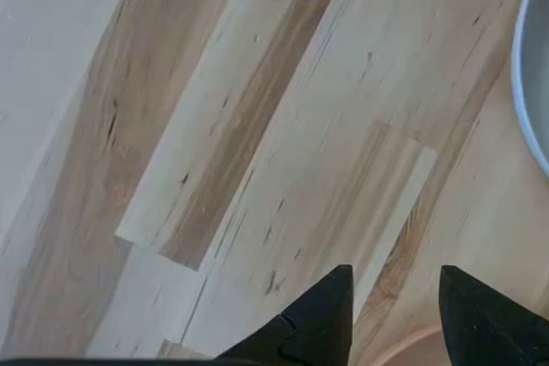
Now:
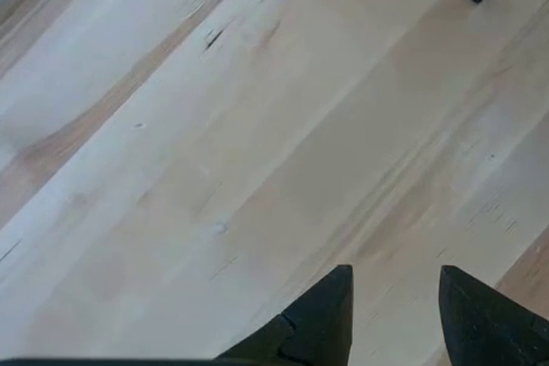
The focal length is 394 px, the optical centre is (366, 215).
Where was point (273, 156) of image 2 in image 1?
out of view
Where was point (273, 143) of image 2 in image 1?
out of view
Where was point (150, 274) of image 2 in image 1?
out of view
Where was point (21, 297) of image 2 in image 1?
out of view
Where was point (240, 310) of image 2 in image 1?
out of view
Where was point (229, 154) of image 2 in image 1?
out of view
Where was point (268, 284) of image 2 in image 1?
out of view
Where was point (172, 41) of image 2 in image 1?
out of view
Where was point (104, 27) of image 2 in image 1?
out of view
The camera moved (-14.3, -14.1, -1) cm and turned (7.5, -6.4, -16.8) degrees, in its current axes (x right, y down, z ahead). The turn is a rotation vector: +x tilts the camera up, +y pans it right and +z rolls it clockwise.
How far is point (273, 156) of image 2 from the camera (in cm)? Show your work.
Match in image 1: out of view, so can't triangulate
Estimated depth ≈ 22.1 cm
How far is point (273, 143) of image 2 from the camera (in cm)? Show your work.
Match in image 1: out of view, so can't triangulate
Estimated depth ≈ 22.1 cm
